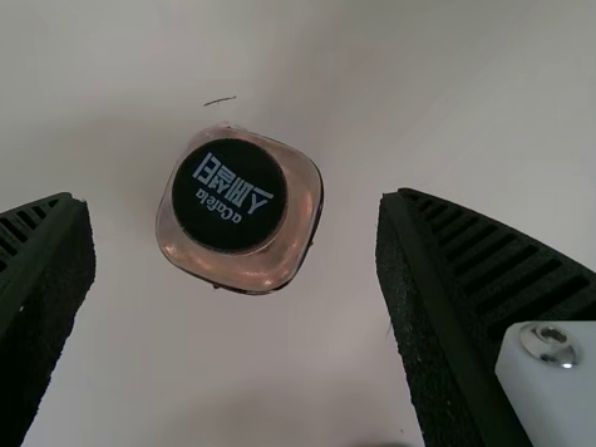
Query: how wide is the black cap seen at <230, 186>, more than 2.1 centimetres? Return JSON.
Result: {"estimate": true}
